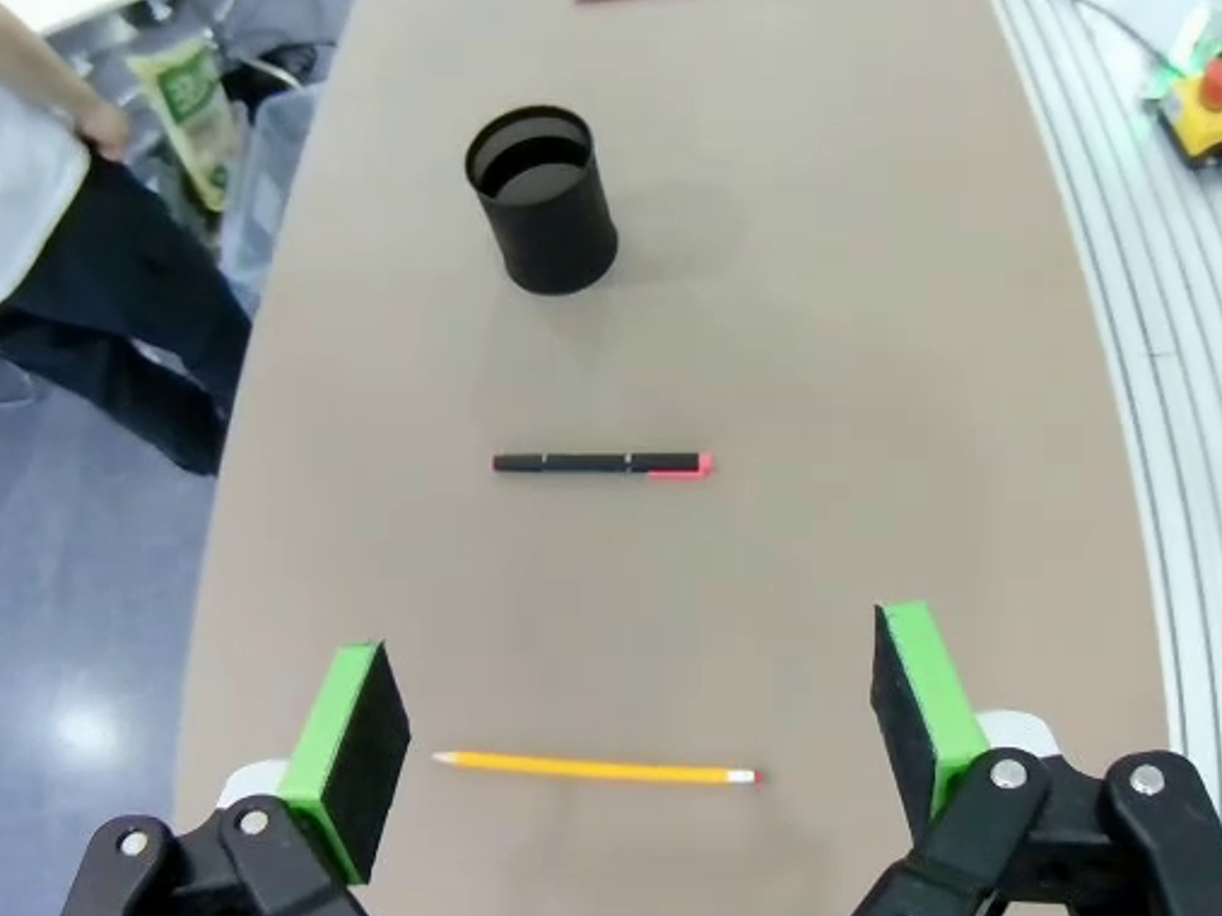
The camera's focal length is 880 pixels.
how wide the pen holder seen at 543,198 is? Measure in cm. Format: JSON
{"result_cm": 7.5}
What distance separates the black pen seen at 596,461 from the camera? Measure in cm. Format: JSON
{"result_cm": 52.6}
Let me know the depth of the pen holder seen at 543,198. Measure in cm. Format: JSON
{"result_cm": 55.7}
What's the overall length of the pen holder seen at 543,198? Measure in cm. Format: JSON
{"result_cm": 13.0}
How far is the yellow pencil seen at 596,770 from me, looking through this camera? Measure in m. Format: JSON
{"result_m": 0.447}
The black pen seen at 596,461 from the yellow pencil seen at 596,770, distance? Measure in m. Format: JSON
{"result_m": 0.182}
